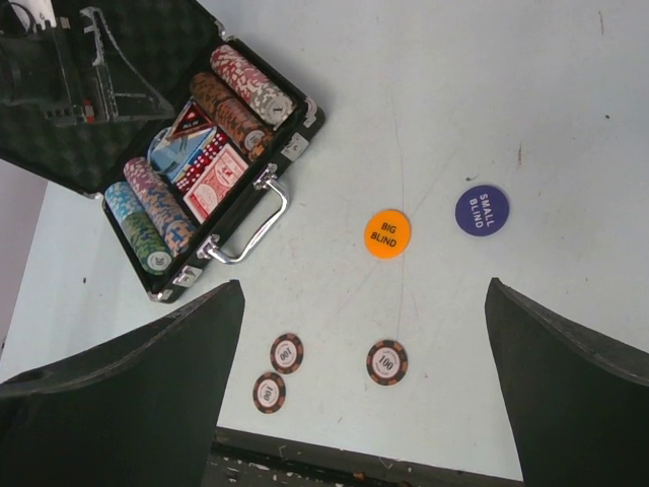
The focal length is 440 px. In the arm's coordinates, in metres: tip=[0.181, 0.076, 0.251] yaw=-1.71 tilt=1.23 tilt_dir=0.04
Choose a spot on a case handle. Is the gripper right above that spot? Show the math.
Case handle: pixel (209, 251)
Spot straight below the gripper: (499, 340)
Offset right in the picture: about -0.306 m
Offset up in the picture: about 0.108 m
Picture right, in the arm's axes = (cos(yaw), sin(yaw)) = (cos(-1.71), sin(-1.71)) = (-0.139, -0.990)
Picture up, in the arm's axes = (-sin(yaw), cos(yaw)) = (0.990, -0.139)
Move = offset right * picture right + offset up * picture up = -0.306 * (-0.139, -0.990) + 0.108 * (0.990, -0.139) = (0.149, 0.288) m
Goal = tip + move = (0.181, 0.076) + (0.149, 0.288) = (0.330, 0.364) m
Distance to move = sqrt(0.149^2 + 0.288^2) = 0.324 m
Lined up (within 0.02 m)? 0.324 >= 0.02, so no
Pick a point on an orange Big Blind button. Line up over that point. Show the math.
Orange Big Blind button: pixel (388, 227)
Spot straight below the gripper: (499, 340)
Offset right in the picture: about -0.097 m
Offset up in the picture: about 0.112 m
Picture right, in the arm's axes = (cos(yaw), sin(yaw)) = (cos(-1.71), sin(-1.71)) = (-0.139, -0.990)
Picture up, in the arm's axes = (-sin(yaw), cos(yaw)) = (0.990, -0.139)
Move = offset right * picture right + offset up * picture up = -0.097 * (-0.139, -0.990) + 0.112 * (0.990, -0.139) = (0.124, 0.080) m
Goal = tip + move = (0.181, 0.076) + (0.124, 0.080) = (0.305, 0.156) m
Distance to move = sqrt(0.124^2 + 0.080^2) = 0.148 m
Lined up to begin with (within 0.02 m)? 0.148 >= 0.02, so no
